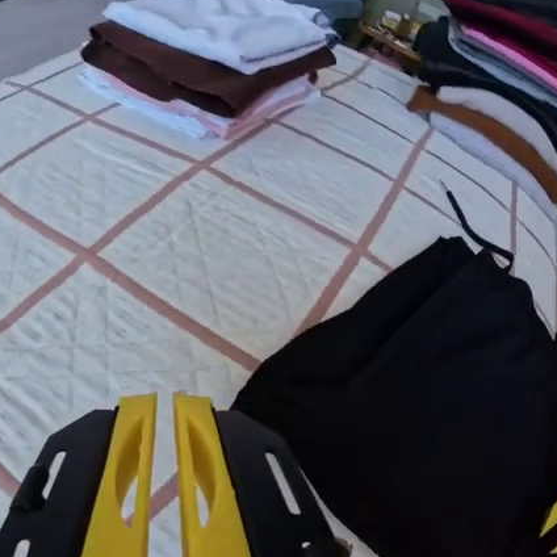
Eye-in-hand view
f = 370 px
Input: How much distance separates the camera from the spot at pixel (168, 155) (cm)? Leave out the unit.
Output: 44
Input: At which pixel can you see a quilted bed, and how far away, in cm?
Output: (17, 314), 25 centimeters
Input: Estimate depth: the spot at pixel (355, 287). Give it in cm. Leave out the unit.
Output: 38
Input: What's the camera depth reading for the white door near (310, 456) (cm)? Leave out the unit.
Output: No white door visible
